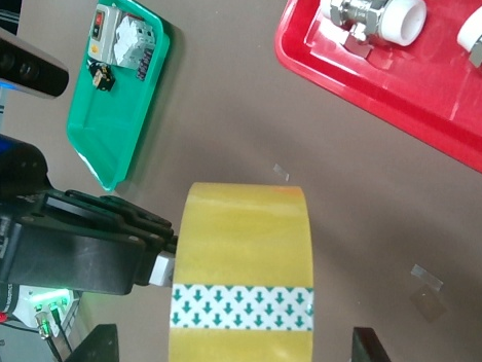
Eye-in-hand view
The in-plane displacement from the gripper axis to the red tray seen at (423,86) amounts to 6.5 inches to the right and 5.2 inches up.
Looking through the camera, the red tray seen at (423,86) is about 14.9 inches away.
